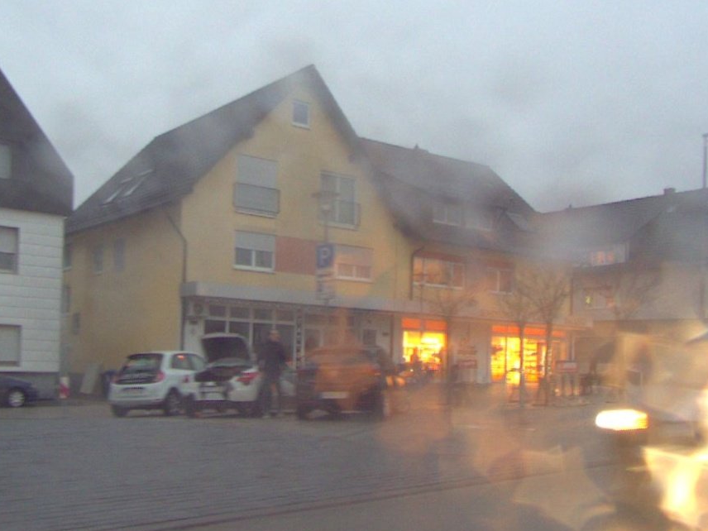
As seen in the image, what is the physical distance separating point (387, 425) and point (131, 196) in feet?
71.4

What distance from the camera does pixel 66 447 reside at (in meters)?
8.65

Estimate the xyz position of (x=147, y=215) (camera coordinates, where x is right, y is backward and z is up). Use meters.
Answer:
(-8.10, -31.43, 1.92)

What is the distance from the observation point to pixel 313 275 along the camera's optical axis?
21.2m

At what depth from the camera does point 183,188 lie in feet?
97.6

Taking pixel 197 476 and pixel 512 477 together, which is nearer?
pixel 197 476

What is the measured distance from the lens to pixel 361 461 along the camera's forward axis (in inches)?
356

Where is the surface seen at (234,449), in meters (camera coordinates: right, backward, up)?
(-1.40, -9.34, -2.07)

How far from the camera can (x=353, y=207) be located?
3533cm

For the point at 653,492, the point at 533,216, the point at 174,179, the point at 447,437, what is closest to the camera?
the point at 653,492

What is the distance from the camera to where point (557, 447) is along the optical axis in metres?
11.3

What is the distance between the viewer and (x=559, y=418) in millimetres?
15476

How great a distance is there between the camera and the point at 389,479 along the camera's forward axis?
821cm

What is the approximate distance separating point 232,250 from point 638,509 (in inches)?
964

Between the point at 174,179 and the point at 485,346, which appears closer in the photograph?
the point at 174,179

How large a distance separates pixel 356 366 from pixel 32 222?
16.4 metres

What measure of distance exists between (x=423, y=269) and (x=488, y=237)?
4.08 meters

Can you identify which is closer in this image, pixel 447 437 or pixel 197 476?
pixel 197 476

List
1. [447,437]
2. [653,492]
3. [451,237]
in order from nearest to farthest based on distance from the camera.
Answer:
[653,492] < [447,437] < [451,237]

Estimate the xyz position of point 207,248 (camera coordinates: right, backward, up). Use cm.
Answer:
(-551, -3024, 62)

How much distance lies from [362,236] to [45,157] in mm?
13818

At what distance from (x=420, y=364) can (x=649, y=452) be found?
28529 mm

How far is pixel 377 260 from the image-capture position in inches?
1417
